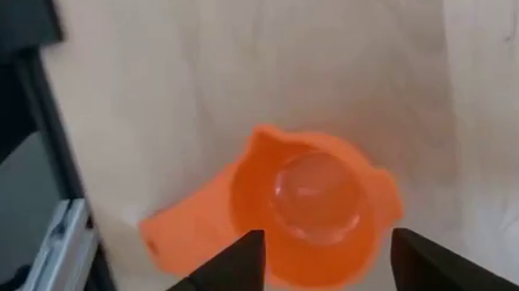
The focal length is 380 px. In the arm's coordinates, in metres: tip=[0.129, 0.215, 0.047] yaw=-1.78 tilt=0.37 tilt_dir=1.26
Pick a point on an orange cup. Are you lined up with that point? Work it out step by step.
Orange cup: at (303, 190)
Going straight down, the gripper lands at: (356, 196)
Error right in the picture ≈ -0.022 m
Error up in the picture ≈ -0.001 m
Picture right, in the arm's axes = (cos(yaw), sin(yaw)) = (cos(-1.78), sin(-1.78)) = (-0.208, -0.978)
Picture up, in the arm's axes = (-sin(yaw), cos(yaw)) = (0.978, -0.208)
Move = error right × picture right + error up × picture up = -0.022 × (-0.208, -0.978) + (-0.001) × (0.978, -0.208) = (0.004, 0.022) m
Goal = tip + move = (0.129, 0.215) + (0.004, 0.022) = (0.133, 0.237) m
Length of the move = √(0.004² + 0.022²) = 0.022 m
Lined up (within 0.02 m)? 0.022 ≥ 0.02, so no
